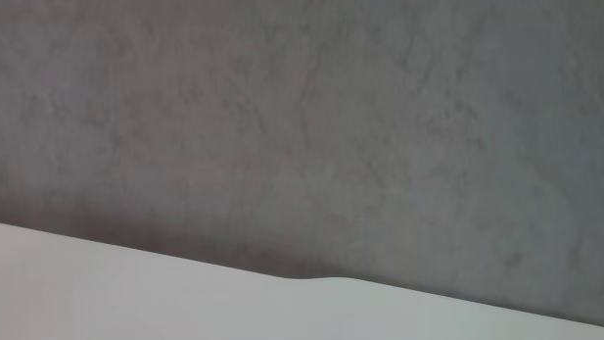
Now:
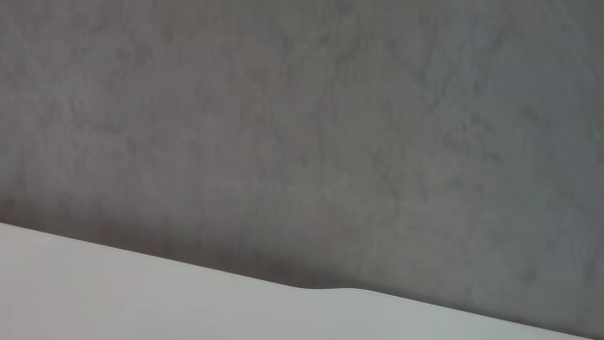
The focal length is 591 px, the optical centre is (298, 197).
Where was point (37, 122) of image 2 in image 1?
[19, 118]
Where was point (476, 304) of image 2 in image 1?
[462, 290]
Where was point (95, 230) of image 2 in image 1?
[80, 226]
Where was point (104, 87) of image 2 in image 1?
[85, 81]
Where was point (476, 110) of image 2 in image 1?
[458, 96]
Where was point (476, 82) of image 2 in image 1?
[458, 69]
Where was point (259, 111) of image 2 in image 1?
[243, 102]
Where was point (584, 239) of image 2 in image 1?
[568, 223]
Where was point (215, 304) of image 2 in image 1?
[203, 296]
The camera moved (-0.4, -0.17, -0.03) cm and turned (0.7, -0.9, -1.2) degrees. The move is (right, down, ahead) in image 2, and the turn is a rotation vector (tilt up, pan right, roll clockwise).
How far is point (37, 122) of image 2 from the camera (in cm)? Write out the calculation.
Same point in image 1: (19, 118)
Lens distortion: small
Corrected for the turn = (19, 118) rotated by (-0.7, 0.9, 1.2) degrees = (32, 120)
Parallax in x = 32 - 37 = -5 px, too small to triangulate
Depth: about 56.2 cm
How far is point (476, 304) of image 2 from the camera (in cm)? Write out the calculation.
Same point in image 1: (462, 290)
Lens distortion: small
Corrected for the turn = (462, 290) rotated by (-0.7, 0.9, 1.2) degrees = (470, 301)
Parallax in x = 470 - 476 = -6 px, too small to triangulate
Depth: about 50.3 cm
